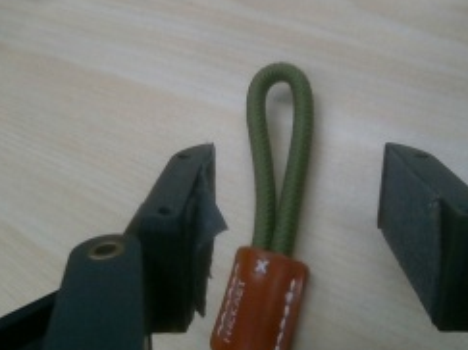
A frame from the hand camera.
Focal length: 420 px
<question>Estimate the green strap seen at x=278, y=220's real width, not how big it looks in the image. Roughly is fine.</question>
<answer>2 cm</answer>
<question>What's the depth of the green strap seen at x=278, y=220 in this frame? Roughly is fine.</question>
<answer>14 cm</answer>
